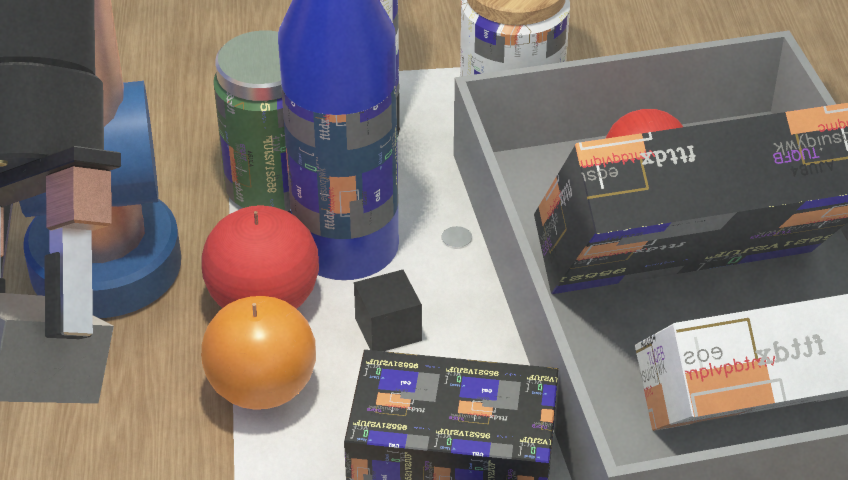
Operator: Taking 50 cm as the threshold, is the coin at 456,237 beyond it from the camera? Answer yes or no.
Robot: yes
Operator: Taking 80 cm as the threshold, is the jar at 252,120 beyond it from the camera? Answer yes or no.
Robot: yes
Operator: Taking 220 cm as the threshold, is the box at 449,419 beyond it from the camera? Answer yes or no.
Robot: no
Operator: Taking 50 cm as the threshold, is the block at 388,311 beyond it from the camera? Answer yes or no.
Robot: yes
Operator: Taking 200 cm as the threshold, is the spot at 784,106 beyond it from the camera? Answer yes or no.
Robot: no
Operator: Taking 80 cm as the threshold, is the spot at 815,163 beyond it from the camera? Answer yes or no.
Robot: yes
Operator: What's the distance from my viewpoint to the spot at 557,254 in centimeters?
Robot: approximately 114.1 cm
